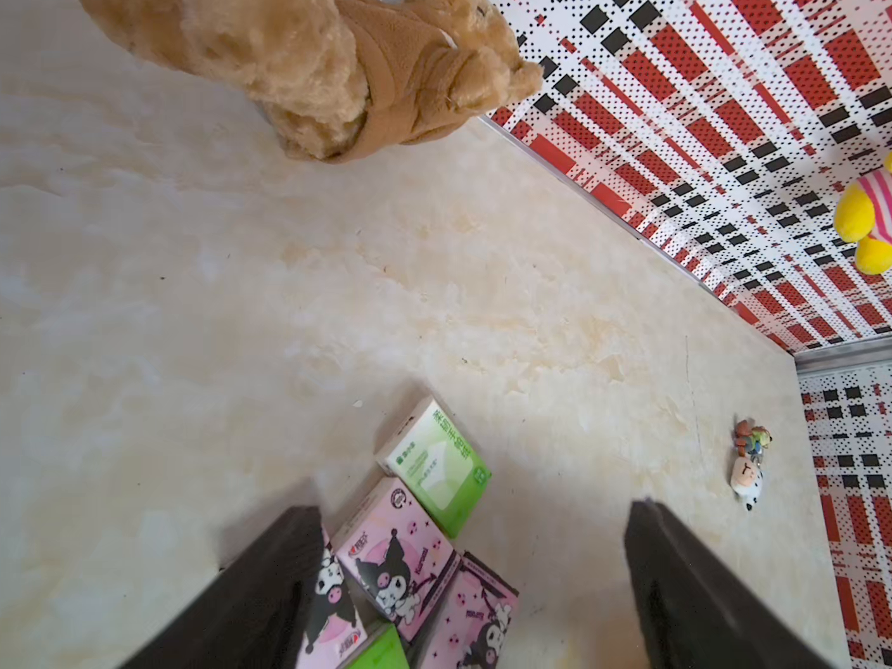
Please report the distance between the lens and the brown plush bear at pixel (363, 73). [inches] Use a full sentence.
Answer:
From the lens, the brown plush bear at pixel (363, 73) is about 10.5 inches away.
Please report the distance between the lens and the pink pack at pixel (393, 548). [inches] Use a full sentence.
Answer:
From the lens, the pink pack at pixel (393, 548) is about 10.4 inches away.
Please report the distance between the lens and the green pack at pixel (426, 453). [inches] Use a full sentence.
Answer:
From the lens, the green pack at pixel (426, 453) is about 11.6 inches away.
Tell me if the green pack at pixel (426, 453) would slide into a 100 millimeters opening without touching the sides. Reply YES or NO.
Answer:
YES
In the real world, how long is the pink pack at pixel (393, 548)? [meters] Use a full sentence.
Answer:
The length of the pink pack at pixel (393, 548) is about 0.075 meters.
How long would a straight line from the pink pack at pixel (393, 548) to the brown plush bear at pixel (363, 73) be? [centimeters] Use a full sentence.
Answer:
The direct distance between the pink pack at pixel (393, 548) and the brown plush bear at pixel (363, 73) works out to 27.7 centimeters.
